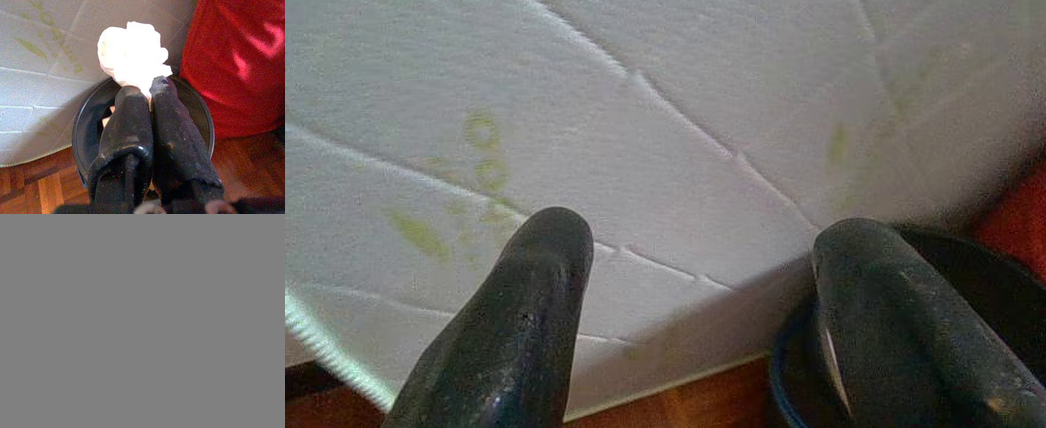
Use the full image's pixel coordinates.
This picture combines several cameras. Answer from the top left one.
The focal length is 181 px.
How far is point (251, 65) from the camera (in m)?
0.300
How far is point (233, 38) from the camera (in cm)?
26.2
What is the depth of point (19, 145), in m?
0.520
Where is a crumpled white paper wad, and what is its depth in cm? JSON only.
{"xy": [132, 53], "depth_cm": 8.8}
